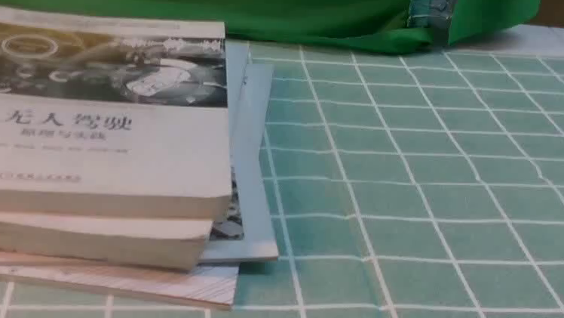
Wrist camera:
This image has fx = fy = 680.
Query: What's the range from the camera to the spot at pixel (x=246, y=214)? Reply in plain English.
Result: Roughly 381 mm.
Query: Which one is less deep in the scene, the spot at pixel (x=402, y=300) or the spot at pixel (x=432, y=63)? Reply in plain English.
Result: Looks like the spot at pixel (x=402, y=300).
Query: Is the spot at pixel (x=107, y=255) at less than 700 mm from the camera? (yes/no)
Result: yes
Query: distance from camera to the spot at pixel (x=93, y=290)? Reply in plain English.
Result: The depth is 327 mm.
Query: How far away does the spot at pixel (x=237, y=54) sit from the point where this was shot? Reply in plain English.
Result: About 563 mm from the camera.
Query: what depth is the spot at pixel (x=231, y=85) at
Reply in plain English.
Result: Approximately 493 mm.
Query: Straight-line distance, the spot at pixel (x=432, y=63) to the spot at pixel (x=231, y=85)? Reply in plain English.
Result: Straight line: 210 mm.
